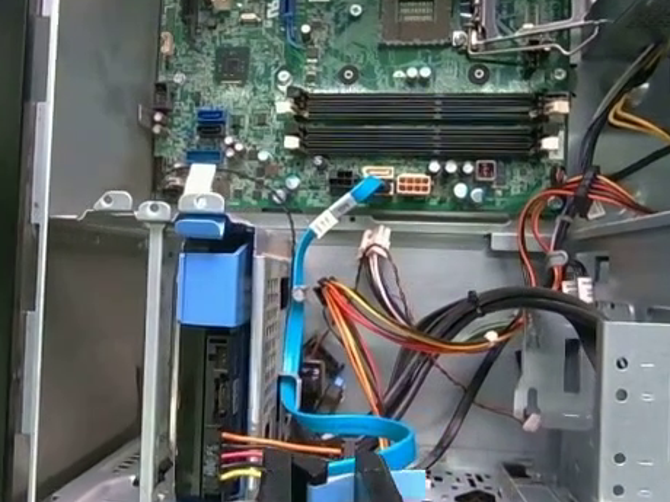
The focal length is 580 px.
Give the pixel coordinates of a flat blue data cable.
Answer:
(294, 335)

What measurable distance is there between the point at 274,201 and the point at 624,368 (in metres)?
0.216

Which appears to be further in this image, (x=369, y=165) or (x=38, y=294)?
(x=369, y=165)

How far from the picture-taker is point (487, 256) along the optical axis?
13.77 inches

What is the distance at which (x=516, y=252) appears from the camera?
1.143 feet

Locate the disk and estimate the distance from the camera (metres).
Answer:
(210, 400), 0.209 metres

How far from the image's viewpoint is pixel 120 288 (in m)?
0.322

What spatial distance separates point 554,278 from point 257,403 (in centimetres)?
18.3

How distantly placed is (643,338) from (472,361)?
166 millimetres

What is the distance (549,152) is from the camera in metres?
0.337

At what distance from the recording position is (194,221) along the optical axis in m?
0.201

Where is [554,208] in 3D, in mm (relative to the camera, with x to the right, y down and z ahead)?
(123, -24, 336)

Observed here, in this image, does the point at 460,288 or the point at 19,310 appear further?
the point at 460,288

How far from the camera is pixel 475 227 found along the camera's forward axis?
350 millimetres

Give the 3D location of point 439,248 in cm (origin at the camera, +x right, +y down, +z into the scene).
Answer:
(6.2, -0.2, 35.1)

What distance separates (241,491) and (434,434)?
16.9 cm

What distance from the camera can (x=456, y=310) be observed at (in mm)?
300

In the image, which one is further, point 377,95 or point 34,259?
point 377,95

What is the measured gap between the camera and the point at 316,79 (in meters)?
0.350
